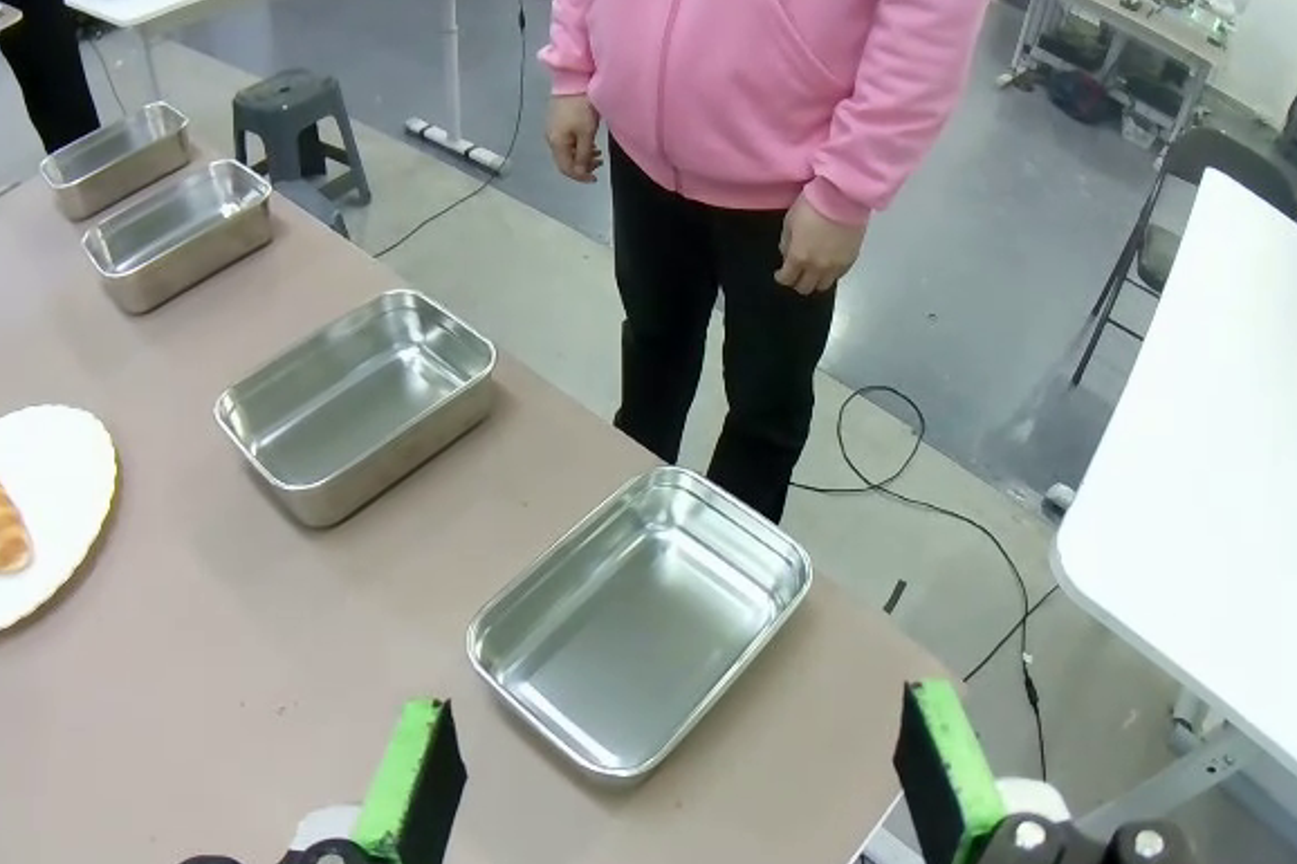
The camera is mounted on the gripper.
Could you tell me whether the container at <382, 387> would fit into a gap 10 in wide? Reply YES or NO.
YES.
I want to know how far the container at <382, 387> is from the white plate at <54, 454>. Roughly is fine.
Roughly 29 cm.
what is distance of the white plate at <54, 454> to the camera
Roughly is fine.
Roughly 54 cm.
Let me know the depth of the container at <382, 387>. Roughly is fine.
Roughly 60 cm.
